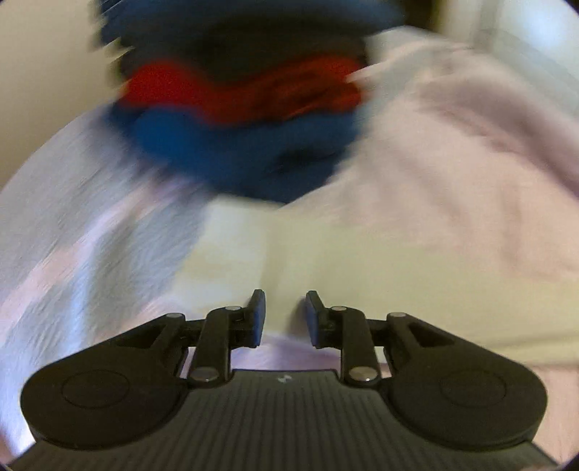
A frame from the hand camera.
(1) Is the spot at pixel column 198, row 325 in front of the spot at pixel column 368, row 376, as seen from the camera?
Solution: no
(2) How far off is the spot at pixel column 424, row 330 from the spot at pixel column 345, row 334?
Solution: about 2.8 cm
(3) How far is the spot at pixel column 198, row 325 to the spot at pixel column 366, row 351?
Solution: about 6.0 cm
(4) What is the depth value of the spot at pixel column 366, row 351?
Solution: about 7.2 cm
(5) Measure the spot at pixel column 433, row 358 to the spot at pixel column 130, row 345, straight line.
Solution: about 9.3 cm
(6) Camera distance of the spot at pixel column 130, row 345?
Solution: about 7.3 cm
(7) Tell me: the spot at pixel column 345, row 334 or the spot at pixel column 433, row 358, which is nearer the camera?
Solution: the spot at pixel column 433, row 358
